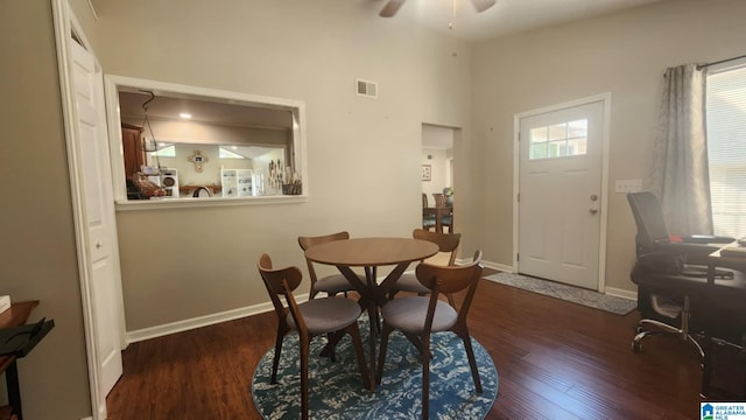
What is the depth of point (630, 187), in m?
3.059
